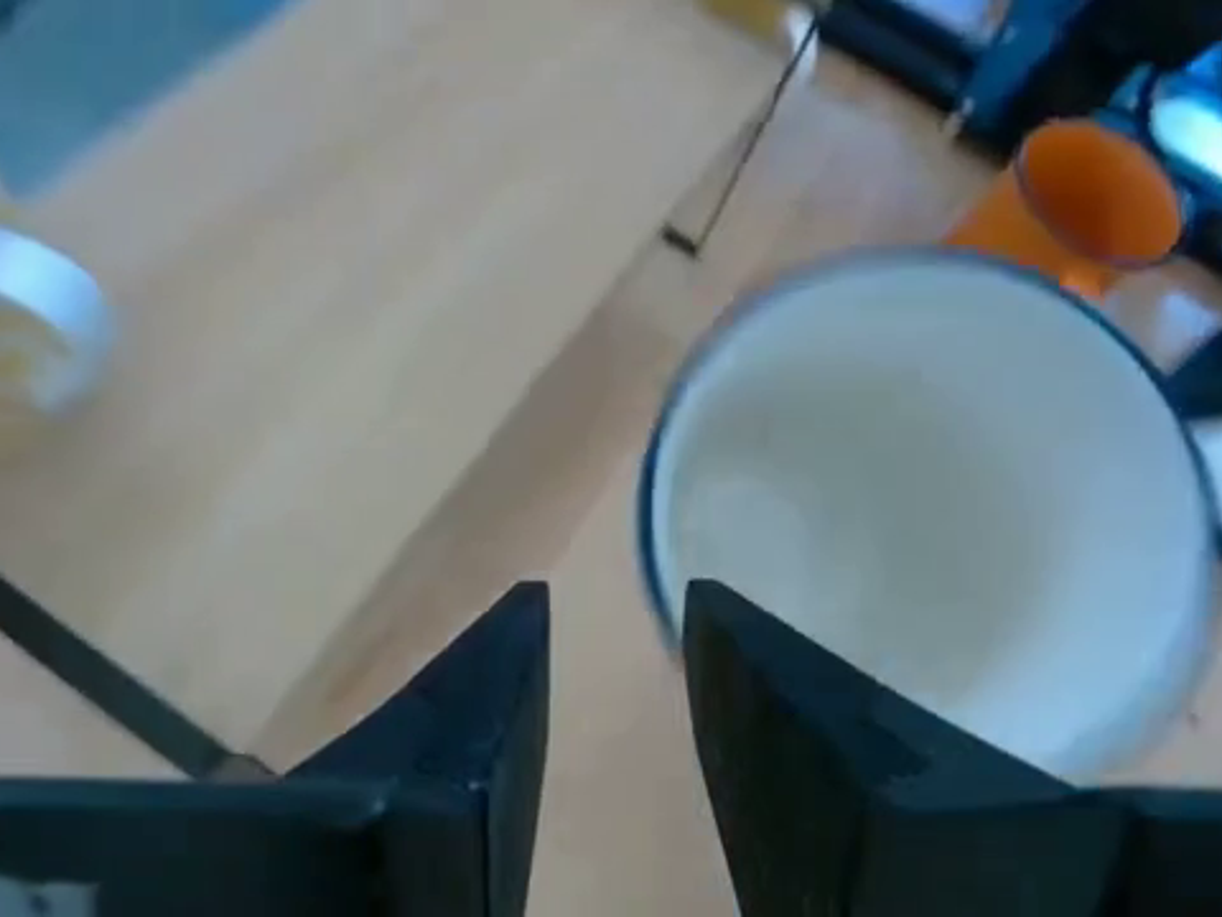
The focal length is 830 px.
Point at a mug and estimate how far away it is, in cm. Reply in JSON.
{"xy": [933, 475], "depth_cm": 13.4}
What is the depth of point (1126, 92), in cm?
59.9
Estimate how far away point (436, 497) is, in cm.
28.4
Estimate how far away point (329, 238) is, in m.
0.319
